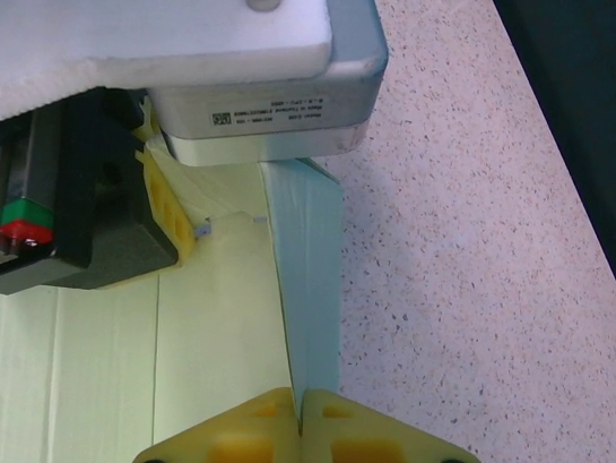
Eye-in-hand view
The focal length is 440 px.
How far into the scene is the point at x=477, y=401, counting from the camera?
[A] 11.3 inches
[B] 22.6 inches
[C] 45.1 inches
A
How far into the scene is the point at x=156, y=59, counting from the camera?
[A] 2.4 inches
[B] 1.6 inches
A
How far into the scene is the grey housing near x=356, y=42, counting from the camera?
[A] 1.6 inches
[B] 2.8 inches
B
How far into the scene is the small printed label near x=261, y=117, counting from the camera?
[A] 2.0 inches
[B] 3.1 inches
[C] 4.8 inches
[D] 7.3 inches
B
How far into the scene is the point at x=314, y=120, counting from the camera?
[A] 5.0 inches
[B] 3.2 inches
B
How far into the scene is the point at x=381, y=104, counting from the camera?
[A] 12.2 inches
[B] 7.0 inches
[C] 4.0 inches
A
